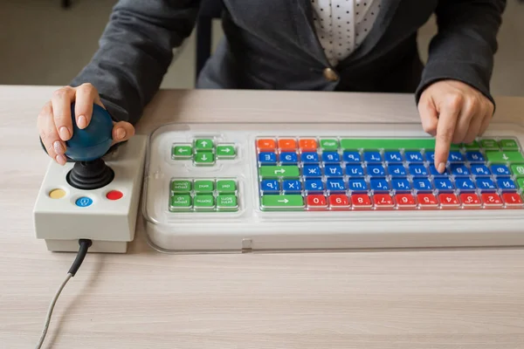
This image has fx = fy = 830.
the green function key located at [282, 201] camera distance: 822mm
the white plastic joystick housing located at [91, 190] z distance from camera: 786mm
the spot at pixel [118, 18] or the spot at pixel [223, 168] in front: the spot at pixel [223, 168]
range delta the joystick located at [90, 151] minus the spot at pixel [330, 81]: -317mm
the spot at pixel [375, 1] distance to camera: 1039mm
